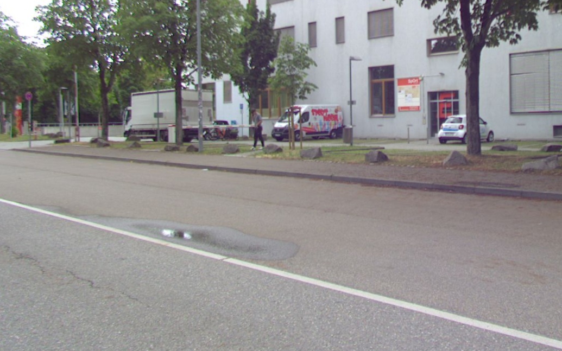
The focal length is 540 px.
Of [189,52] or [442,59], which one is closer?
[189,52]

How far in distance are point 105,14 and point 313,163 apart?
57.9 feet

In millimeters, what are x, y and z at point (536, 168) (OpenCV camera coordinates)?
(5956, -122, 11994)

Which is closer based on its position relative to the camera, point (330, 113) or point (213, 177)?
point (213, 177)

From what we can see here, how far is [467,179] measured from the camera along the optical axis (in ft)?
38.8

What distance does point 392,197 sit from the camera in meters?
10.6

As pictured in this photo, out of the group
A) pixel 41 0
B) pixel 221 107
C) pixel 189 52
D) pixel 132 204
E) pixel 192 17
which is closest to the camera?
pixel 132 204

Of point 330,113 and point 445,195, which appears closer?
point 445,195

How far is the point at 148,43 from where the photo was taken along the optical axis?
2506cm

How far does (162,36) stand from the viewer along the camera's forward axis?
23962mm

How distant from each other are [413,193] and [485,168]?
3.16 meters

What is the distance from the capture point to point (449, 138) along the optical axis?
27.4 m

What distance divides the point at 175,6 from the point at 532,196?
21.4 m

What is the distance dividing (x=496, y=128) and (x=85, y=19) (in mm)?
23759

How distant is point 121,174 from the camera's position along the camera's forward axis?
17.5 meters

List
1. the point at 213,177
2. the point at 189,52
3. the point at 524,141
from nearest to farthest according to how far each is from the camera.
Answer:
the point at 213,177 < the point at 189,52 < the point at 524,141

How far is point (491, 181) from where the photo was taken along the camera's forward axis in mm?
11353

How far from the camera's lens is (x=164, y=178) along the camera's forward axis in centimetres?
1634

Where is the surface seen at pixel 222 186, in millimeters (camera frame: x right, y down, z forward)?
(-1345, 249, 13444)

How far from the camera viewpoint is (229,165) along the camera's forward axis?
1833 cm

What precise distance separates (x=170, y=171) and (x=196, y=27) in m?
9.34

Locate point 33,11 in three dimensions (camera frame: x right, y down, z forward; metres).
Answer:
(-12.88, -8.49, 30.21)

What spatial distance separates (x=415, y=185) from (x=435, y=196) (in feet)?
3.47
